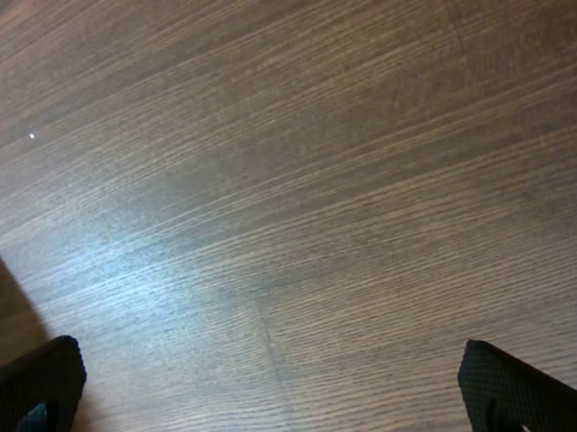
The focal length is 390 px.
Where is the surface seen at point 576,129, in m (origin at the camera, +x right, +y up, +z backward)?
(0.150, 0.046, -0.208)

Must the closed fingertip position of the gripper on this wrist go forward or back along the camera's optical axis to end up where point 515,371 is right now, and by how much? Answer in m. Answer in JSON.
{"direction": "back", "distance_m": 0.018}

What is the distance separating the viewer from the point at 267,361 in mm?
255

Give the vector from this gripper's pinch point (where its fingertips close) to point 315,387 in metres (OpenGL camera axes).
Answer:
(0.021, -0.074, -0.153)

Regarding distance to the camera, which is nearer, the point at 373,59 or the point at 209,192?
the point at 373,59

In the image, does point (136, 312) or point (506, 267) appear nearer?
point (506, 267)

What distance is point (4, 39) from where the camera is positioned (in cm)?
29.9

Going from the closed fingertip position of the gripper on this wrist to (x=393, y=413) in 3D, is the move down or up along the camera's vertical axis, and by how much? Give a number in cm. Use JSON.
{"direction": "down", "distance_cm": 8.5}

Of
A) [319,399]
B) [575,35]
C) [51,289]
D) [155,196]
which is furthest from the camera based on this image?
[51,289]

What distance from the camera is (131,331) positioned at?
0.920 ft

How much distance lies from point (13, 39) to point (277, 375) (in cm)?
32.5

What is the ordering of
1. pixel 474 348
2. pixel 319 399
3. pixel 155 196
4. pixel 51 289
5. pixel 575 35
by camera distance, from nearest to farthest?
pixel 474 348 → pixel 575 35 → pixel 319 399 → pixel 155 196 → pixel 51 289

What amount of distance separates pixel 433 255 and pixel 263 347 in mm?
121

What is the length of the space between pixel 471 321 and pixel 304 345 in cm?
9.9

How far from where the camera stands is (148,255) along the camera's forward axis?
0.274 metres

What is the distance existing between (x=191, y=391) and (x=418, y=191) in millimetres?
203

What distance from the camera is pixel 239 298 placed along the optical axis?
0.258m

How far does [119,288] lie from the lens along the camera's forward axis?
0.924 feet

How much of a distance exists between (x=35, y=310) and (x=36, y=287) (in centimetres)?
1.9

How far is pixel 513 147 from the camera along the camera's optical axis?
0.707 ft

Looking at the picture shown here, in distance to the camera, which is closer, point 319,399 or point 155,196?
point 319,399

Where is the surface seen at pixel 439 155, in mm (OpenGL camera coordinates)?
(86, 35, -225)

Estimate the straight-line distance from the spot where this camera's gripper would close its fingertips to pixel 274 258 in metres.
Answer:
0.157

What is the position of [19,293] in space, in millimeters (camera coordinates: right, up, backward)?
(-218, -63, -305)

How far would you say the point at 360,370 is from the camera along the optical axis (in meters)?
0.241

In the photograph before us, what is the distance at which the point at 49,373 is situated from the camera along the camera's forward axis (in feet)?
0.259

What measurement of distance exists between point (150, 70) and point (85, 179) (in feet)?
0.310
